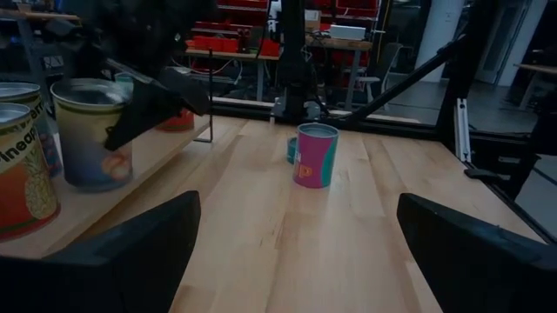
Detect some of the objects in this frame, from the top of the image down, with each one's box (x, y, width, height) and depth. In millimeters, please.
- white box: [329, 25, 37, 16]; 2369 mm
- red storage bin: [187, 36, 36, 15]; 2957 mm
- wooden shelf: [305, 36, 67, 15]; 2360 mm
- red storage bin: [220, 38, 18, 15]; 2903 mm
- gray office chair: [357, 43, 46, 60]; 2767 mm
- wooden shelf: [185, 49, 94, 12]; 2795 mm
- pineapple tin can: [0, 83, 62, 94]; 249 mm
- pineapple tin can: [0, 103, 60, 138]; 238 mm
- wooden shelf: [0, 117, 209, 141]; 273 mm

